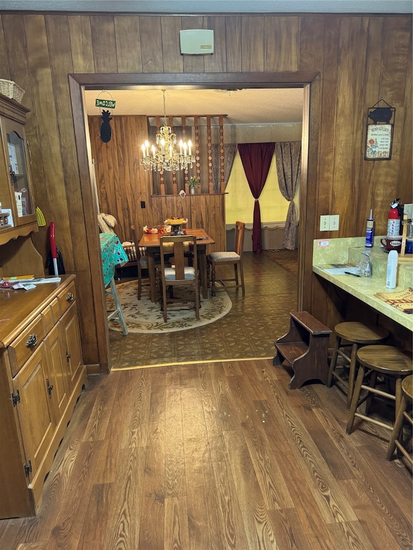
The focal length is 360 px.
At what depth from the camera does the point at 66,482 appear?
178 centimetres

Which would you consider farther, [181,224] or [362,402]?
[181,224]

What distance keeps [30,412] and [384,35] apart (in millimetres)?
3154

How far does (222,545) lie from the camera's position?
1.45 meters

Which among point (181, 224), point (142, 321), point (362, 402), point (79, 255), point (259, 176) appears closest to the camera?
point (362, 402)

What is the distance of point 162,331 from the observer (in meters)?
3.59

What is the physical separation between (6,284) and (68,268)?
1.66 feet

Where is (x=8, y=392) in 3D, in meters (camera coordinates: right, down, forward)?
(-0.81, 0.48, 1.46)

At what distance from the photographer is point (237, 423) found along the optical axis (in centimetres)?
218

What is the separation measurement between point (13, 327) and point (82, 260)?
1.12m

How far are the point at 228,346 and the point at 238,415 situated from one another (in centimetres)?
100

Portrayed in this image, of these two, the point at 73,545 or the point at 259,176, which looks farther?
the point at 259,176

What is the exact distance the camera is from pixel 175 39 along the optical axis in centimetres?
234

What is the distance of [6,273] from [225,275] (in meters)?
3.70

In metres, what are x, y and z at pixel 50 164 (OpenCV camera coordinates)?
(-1.06, -0.75, 2.44)

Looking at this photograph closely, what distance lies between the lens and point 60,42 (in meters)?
2.28

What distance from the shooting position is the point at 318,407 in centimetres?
232

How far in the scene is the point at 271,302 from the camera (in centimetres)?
436

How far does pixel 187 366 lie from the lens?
9.48 ft

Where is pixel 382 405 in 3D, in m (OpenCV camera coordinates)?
(1.13, 0.84, 2.30)

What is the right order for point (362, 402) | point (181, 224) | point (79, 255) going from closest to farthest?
point (362, 402)
point (79, 255)
point (181, 224)

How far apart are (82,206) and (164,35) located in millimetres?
1248

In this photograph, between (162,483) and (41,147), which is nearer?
(162,483)
